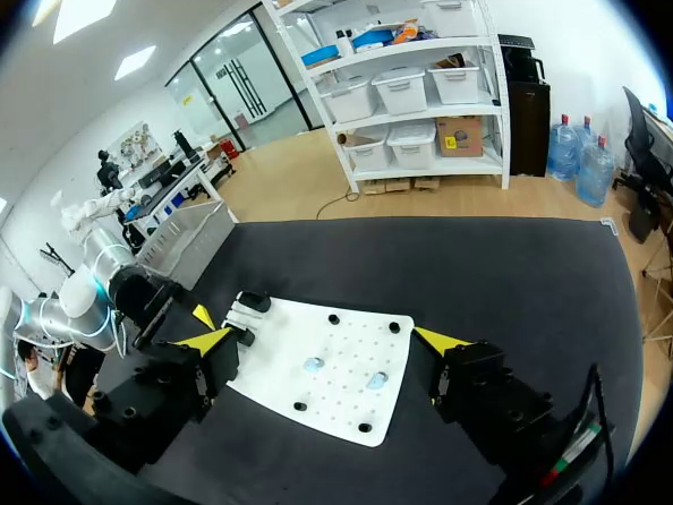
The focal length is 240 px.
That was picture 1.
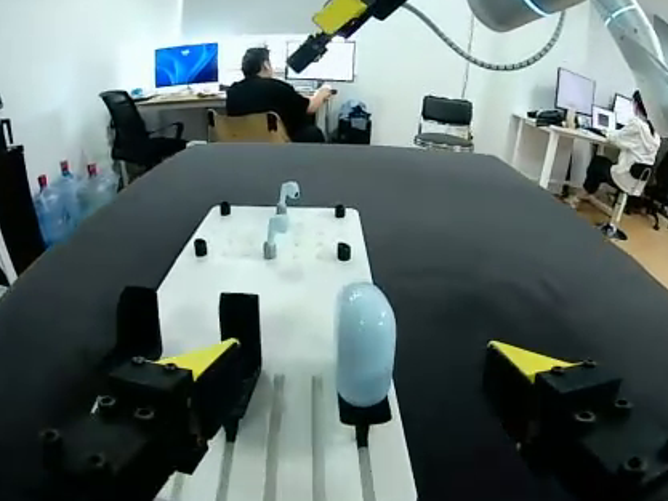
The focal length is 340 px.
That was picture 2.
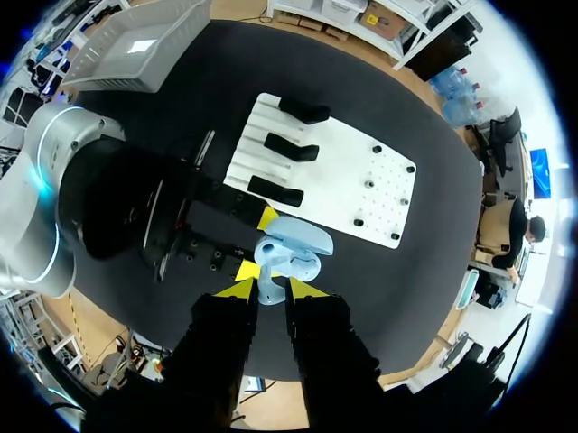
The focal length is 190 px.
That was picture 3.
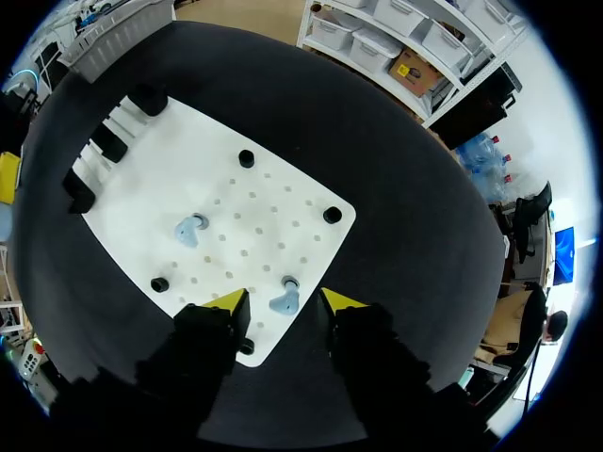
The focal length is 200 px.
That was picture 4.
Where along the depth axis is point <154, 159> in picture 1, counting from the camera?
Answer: Depth: 332.6 cm.
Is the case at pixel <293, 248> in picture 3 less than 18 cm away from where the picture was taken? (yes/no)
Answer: yes
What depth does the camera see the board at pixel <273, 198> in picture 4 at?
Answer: That's 15.1 cm.
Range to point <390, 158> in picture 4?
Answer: It's 18.2 cm away.
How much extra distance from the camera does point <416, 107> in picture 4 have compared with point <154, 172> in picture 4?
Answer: 93.7 cm behind.
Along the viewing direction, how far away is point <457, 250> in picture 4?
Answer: Roughly 17.9 cm from the viewpoint.
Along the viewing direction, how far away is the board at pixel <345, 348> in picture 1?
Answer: About 27.2 cm from the camera.
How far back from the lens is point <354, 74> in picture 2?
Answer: Close to 246.6 cm.
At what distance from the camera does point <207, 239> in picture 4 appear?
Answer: 13.9 cm from the camera.
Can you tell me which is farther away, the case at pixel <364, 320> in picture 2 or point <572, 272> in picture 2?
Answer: point <572, 272> in picture 2
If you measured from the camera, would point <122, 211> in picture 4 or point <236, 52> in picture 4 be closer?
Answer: Point <122, 211> in picture 4.
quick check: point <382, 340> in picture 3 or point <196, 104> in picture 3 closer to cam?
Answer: Point <196, 104> in picture 3 is closest.
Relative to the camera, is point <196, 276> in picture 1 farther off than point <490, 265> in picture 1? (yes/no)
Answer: yes
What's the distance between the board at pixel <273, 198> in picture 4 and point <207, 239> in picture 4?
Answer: Estimated: 5.9 cm.
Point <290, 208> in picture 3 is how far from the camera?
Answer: Estimated at 25.6 cm.
